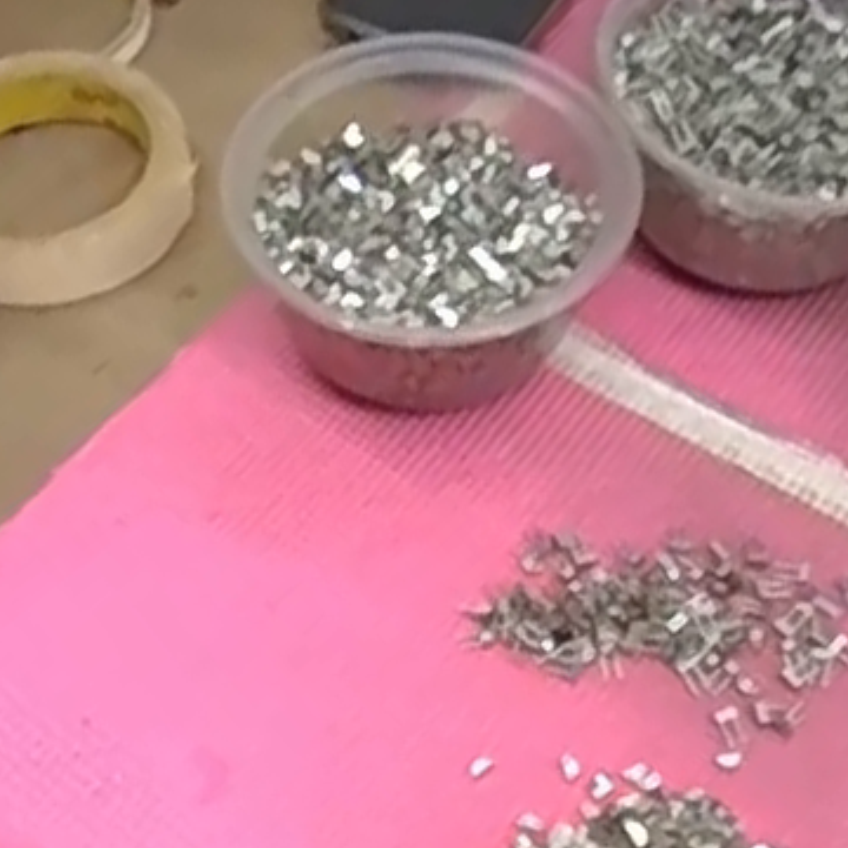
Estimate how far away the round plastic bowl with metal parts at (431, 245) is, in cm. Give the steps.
Opposite edges: (223, 212), (642, 212)
Actual size ≈ 12.6 cm
Size in the image = 642 - 223 = 419 px
Focal length ≈ 1520 px
Depth = focal length * actual size / size in the image = 1520 * 12.6 / 419 = 45.7 cm
